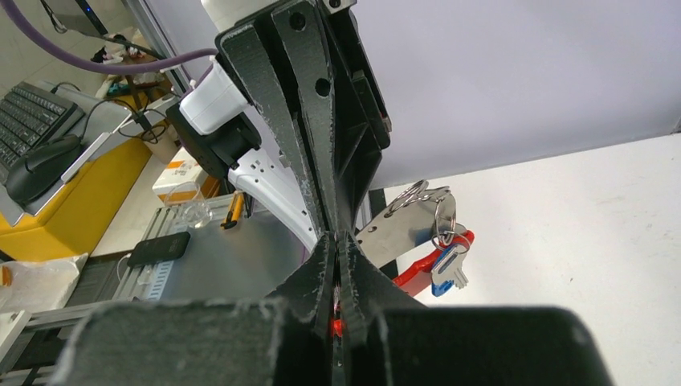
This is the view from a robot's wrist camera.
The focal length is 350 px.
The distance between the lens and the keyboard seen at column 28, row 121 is 21.2 inches.
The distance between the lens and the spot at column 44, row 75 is 94.5 inches.
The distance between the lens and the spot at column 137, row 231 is 84.7 inches.
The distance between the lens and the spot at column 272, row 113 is 7.2 inches.
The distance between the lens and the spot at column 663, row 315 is 19.2 inches.
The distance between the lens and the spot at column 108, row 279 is 76.6 inches.
